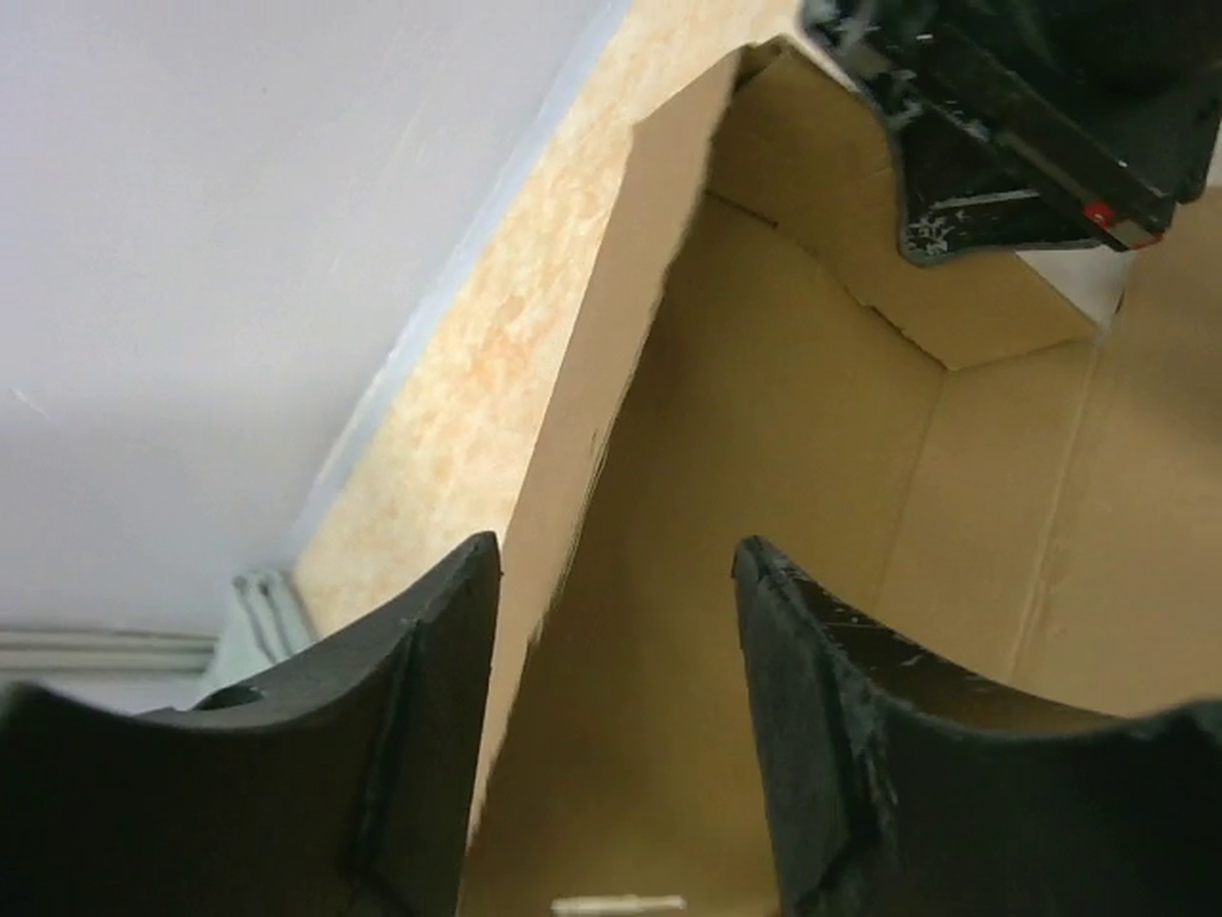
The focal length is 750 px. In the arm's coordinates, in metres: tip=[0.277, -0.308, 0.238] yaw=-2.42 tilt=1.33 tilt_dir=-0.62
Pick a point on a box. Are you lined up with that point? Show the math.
Box: at (986, 472)
Spot straight below the gripper: (994, 648)
Offset right in the image ≈ 0.010 m
Offset up in the image ≈ 0.070 m
Image right, in the arm's axes = (cos(yaw), sin(yaw)) = (cos(-2.42), sin(-2.42)) = (-0.751, -0.661)
Image up, in the arm's axes = (-sin(yaw), cos(yaw)) = (0.661, -0.751)
Move = offset right · image right + offset up · image up = 0.010 · (-0.751, -0.661) + 0.070 · (0.661, -0.751) = (0.039, -0.059) m
New position = tip + move = (0.277, -0.308) + (0.039, -0.059) = (0.316, -0.367) m
Distance to move = √(0.039² + (-0.059)²) = 0.071 m
Lined up (within 0.02 m)? 0.071 ≥ 0.02, so no
